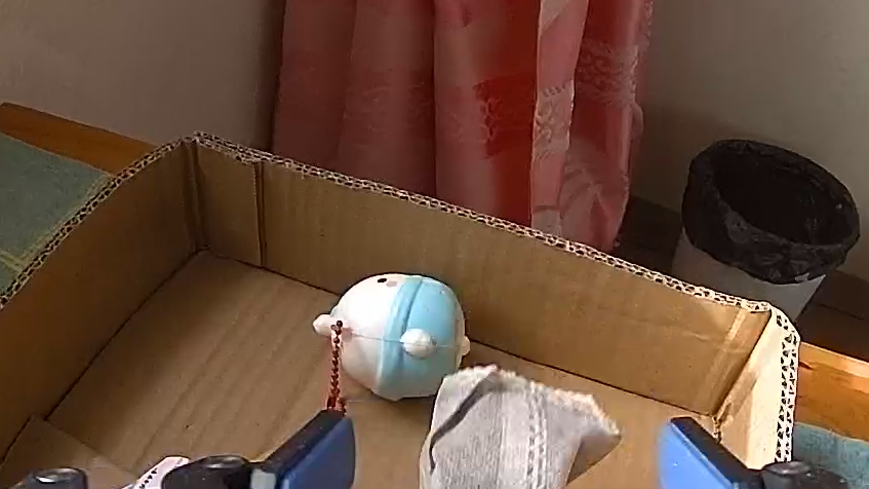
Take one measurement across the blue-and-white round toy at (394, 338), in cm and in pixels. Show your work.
Real span: about 4.7 cm
Edges: (352, 379), (448, 286)
Apparent span = sqrt((448 - 352)^2 + (379 - 286)^2) = 134 px
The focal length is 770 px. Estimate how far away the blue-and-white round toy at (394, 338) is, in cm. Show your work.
Depth = focal length * real span / apparent span = 770 * 4.7 / 134 = 27.0 cm
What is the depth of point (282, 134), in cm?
79.0
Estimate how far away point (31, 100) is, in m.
0.44
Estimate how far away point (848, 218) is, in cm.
99.9
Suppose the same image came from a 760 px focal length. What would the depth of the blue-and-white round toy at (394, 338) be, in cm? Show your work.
Depth = focal length * real span / apparent span = 760 * 4.7 / 134 = 26.7 cm
